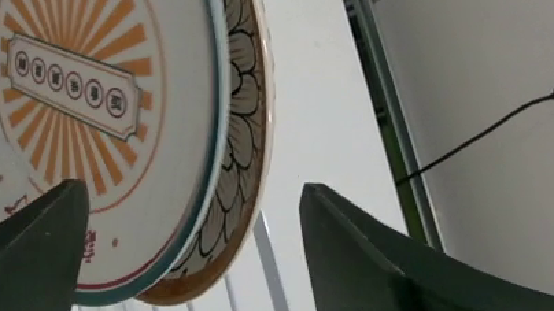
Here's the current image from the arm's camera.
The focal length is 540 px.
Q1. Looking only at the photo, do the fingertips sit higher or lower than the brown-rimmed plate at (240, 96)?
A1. lower

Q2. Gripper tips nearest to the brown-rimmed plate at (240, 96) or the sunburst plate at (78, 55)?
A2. the brown-rimmed plate

